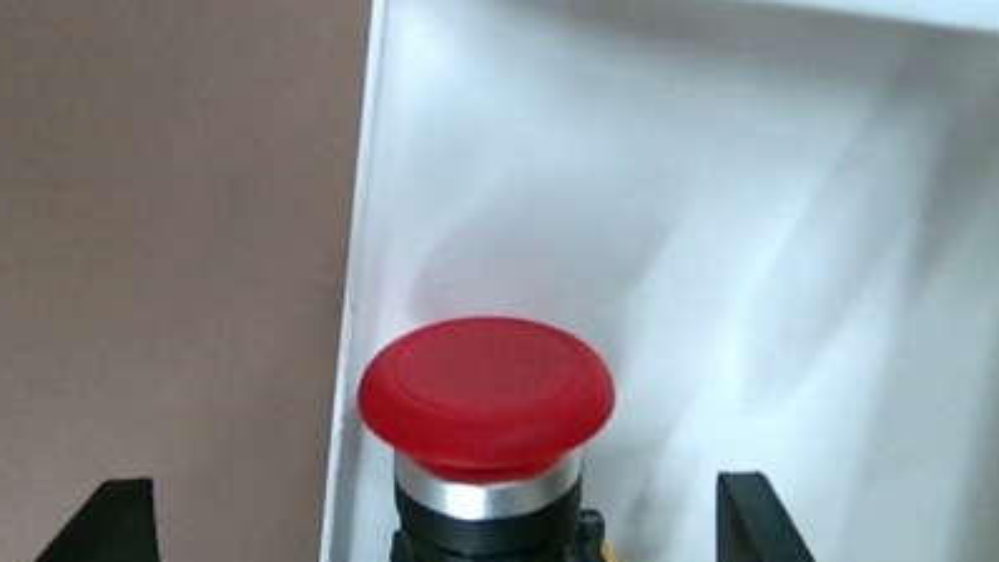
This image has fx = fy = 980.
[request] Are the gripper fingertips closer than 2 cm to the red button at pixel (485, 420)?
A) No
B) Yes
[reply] A)
